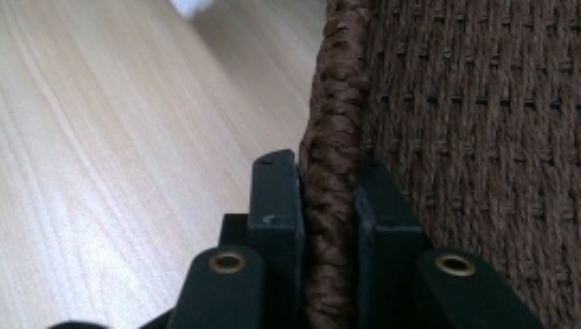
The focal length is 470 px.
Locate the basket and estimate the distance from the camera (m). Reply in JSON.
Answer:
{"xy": [567, 58], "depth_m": 0.194}

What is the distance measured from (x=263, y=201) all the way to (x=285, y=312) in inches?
0.75

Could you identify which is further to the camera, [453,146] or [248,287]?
[453,146]

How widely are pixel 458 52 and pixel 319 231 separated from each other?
14.1cm

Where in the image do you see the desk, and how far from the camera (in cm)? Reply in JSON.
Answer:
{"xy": [60, 163], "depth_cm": 21.2}

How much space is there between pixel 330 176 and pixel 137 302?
0.133 metres

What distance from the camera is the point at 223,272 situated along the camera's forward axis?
6.7 centimetres

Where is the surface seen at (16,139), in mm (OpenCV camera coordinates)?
(-133, -12, 218)

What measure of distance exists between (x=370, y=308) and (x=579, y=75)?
0.547ft

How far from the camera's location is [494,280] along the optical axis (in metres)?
0.066

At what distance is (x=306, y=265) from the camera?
8.2 cm

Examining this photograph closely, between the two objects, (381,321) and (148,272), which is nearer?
(381,321)

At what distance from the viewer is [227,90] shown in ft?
0.748

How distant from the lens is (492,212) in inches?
6.86

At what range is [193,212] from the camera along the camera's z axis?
20.3 cm

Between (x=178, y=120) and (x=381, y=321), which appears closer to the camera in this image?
(x=381, y=321)

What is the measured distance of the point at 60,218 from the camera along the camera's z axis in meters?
0.202

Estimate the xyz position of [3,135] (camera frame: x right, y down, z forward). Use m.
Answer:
(-0.140, -0.014, 0.219)

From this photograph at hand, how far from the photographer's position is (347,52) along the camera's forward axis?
97 millimetres
